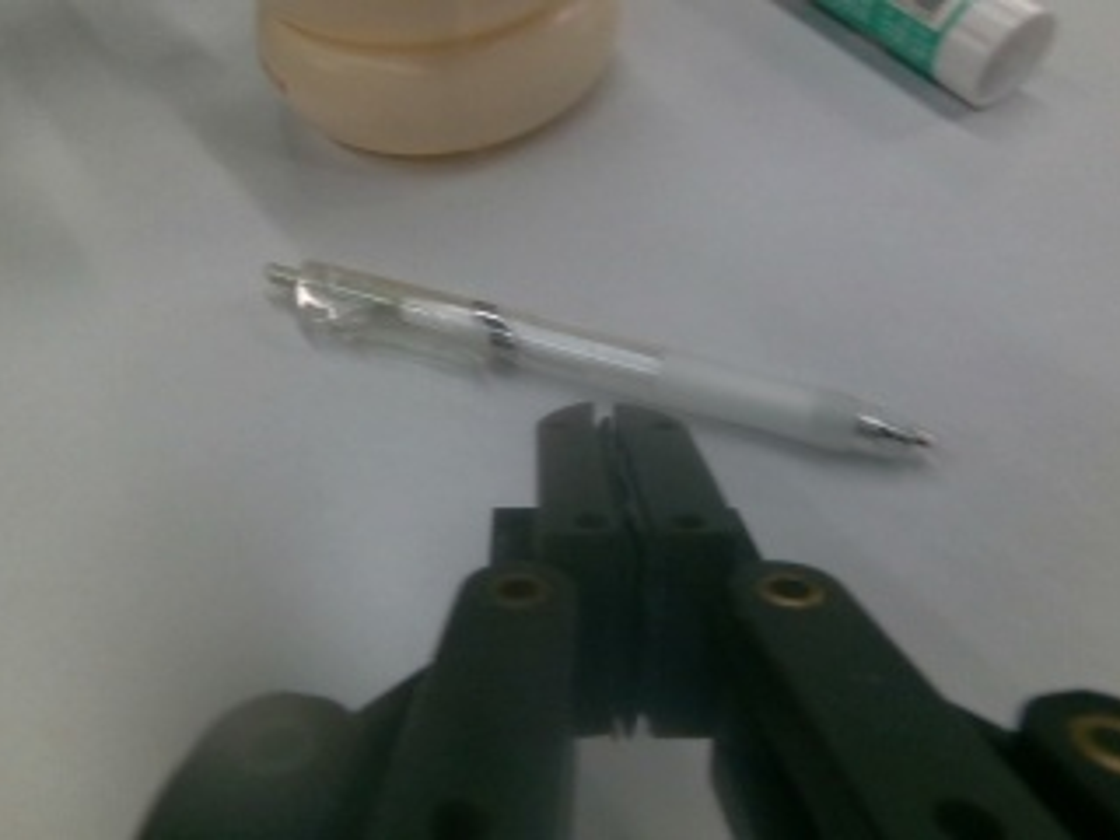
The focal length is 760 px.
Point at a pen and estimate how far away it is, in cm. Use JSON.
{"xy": [365, 306], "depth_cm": 17.1}
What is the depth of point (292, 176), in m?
0.21
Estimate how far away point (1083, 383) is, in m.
0.15
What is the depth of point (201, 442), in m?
0.16
